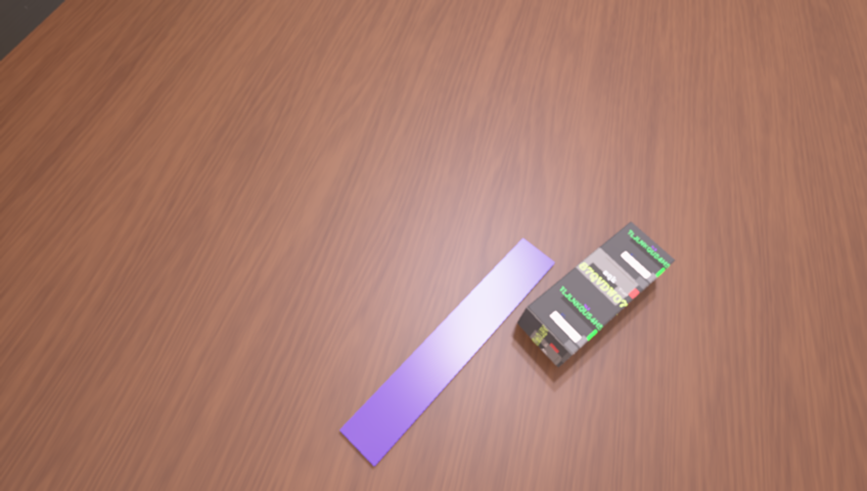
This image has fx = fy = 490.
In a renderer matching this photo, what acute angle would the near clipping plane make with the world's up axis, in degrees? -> Approx. 60°
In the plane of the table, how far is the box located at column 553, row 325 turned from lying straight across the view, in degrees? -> Approx. 40°
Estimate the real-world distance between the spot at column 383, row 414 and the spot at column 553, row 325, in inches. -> Approx. 4 inches
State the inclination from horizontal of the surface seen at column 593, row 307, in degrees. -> Approx. 0°
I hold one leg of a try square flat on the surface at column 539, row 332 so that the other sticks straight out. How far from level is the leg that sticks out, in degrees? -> Approx. 0°
